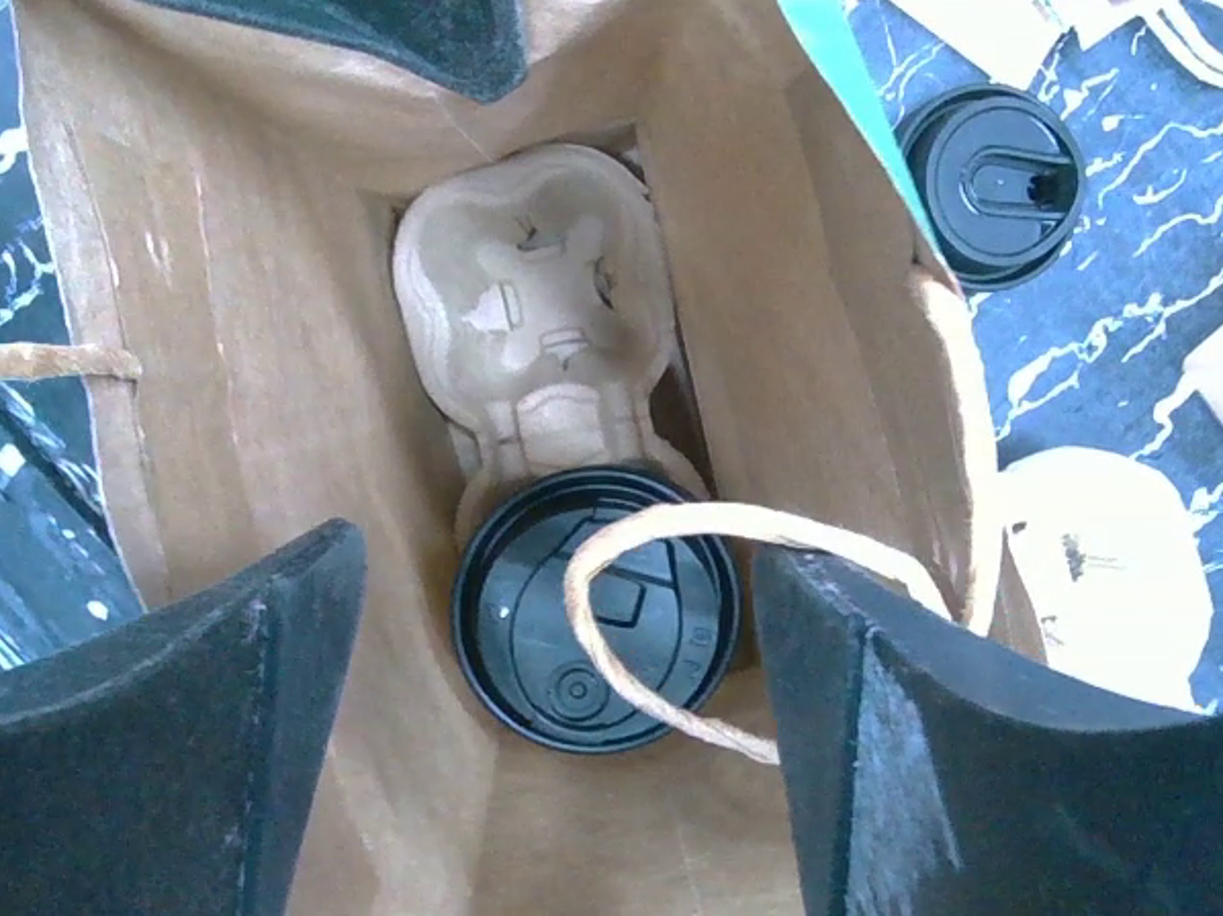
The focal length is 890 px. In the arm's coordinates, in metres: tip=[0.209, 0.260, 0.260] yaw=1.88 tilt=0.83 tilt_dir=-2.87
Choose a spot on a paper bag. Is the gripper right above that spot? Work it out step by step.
Paper bag: pixel (238, 148)
Going straight down, the gripper lands at: (551, 480)
Error right in the picture ≈ -0.065 m
Error up in the picture ≈ 0.076 m
Picture right, in the arm's axes = (cos(yaw), sin(yaw)) = (cos(1.88), sin(1.88)) = (-0.304, 0.953)
Picture up, in the arm's axes = (-sin(yaw), cos(yaw)) = (-0.953, -0.304)
Move = error right * picture right + error up * picture up = -0.065 * (-0.304, 0.953) + 0.076 * (-0.953, -0.304) = (-0.053, -0.085) m
Goal = tip + move = (0.209, 0.260) + (-0.053, -0.085) = (0.156, 0.175) m
Distance to move = sqrt((-0.053)^2 + (-0.085)^2) = 0.100 m
Lined up (within 0.02 m)? 0.100 >= 0.02, so no
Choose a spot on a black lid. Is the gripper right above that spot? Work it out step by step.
Black lid: pixel (665, 598)
Going straight down, the gripper lands at: (551, 480)
Error right in the picture ≈ 0.032 m
Error up in the picture ≈ -0.034 m
Picture right, in the arm's axes = (cos(yaw), sin(yaw)) = (cos(1.88), sin(1.88)) = (-0.304, 0.953)
Picture up, in the arm's axes = (-sin(yaw), cos(yaw)) = (-0.953, -0.304)
Move = error right * picture right + error up * picture up = 0.032 * (-0.304, 0.953) + (-0.034) * (-0.953, -0.304) = (0.023, 0.041) m
Goal = tip + move = (0.209, 0.260) + (0.023, 0.041) = (0.232, 0.301) m
Distance to move = sqrt(0.023^2 + 0.041^2) = 0.047 m
Lined up (within 0.02 m)? 0.047 >= 0.02, so no
